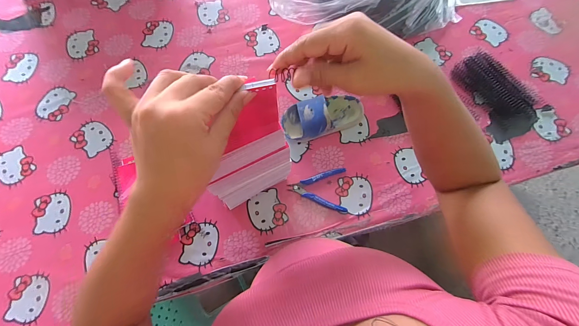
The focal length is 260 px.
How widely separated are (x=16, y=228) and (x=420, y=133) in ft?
2.432

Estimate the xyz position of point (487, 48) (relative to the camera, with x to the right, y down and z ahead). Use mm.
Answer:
(481, -276, 628)

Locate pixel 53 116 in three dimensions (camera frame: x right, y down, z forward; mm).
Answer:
(-525, -104, 577)

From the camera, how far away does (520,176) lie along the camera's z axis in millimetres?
528

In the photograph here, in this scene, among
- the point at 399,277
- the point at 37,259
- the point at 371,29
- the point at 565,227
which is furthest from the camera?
the point at 565,227

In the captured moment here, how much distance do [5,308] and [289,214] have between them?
0.548m

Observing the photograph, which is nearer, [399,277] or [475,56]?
[399,277]

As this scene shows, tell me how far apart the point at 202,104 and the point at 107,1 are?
2.374ft

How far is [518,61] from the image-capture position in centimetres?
61.1

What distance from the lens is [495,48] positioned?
63.6 cm

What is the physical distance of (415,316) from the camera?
198 millimetres

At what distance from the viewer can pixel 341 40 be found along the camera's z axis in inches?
8.23

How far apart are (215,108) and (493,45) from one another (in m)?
0.743

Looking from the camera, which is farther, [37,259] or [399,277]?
[37,259]

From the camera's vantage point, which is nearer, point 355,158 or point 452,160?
point 452,160

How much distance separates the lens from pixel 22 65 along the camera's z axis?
61.2 centimetres

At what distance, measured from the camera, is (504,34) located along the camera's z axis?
636mm

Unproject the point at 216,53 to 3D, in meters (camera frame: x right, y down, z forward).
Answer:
(-0.176, -0.265, 0.625)

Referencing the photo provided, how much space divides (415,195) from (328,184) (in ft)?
0.580

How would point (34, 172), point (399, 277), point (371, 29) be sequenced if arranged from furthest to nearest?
point (34, 172) → point (399, 277) → point (371, 29)

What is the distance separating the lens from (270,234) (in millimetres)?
505

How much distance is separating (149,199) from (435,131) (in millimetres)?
296

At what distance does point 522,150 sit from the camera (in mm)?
550
